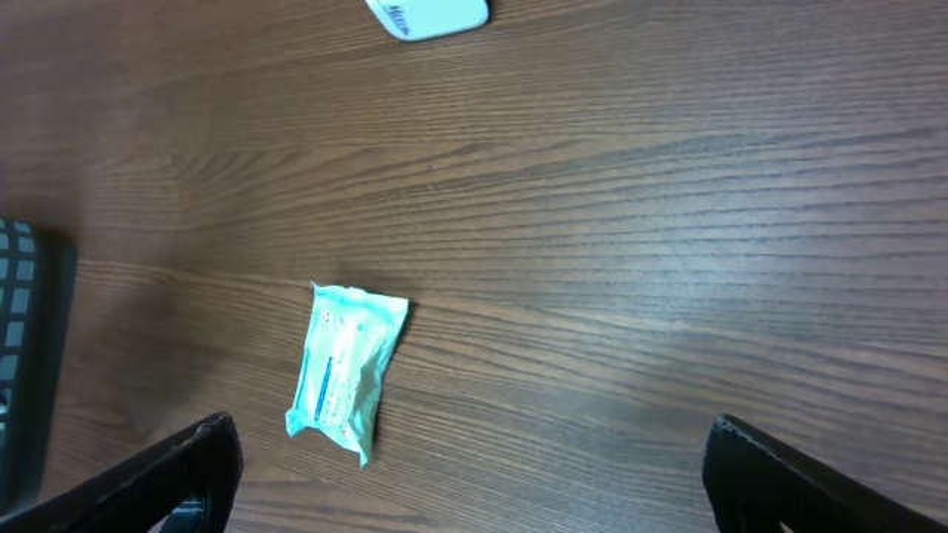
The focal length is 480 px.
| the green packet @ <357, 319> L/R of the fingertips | left |
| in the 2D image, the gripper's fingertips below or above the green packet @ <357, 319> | below |
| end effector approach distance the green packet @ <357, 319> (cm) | 24.6 |
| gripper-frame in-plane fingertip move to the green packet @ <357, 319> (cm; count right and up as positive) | (-8.8, -12.1) |
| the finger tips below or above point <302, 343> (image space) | below |
